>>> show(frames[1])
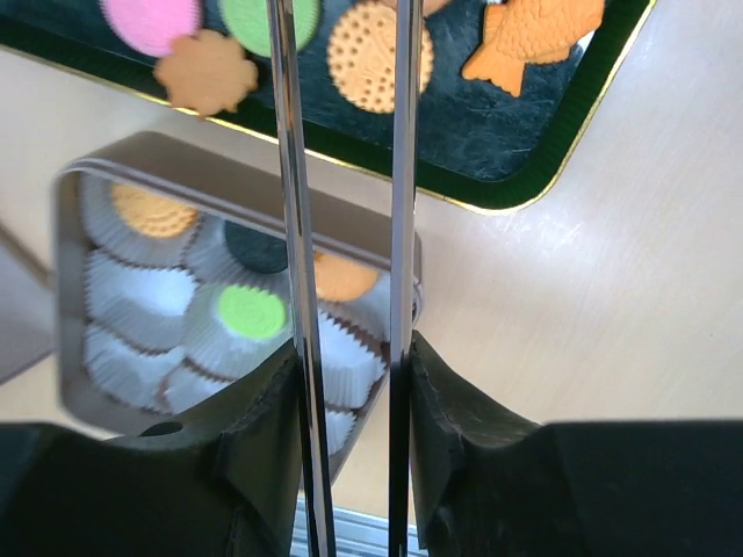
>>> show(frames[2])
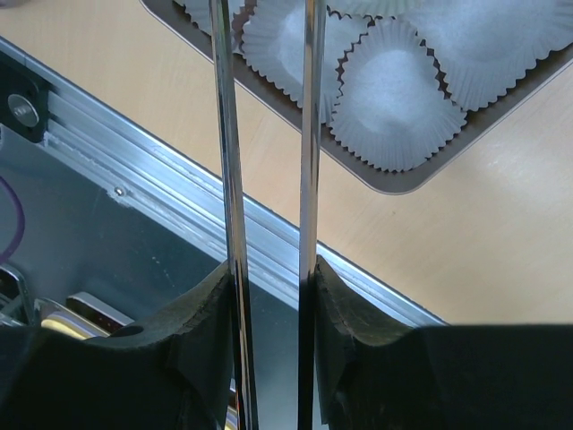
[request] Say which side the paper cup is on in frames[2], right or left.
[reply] Right
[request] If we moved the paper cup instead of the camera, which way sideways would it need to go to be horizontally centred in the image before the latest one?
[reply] Right
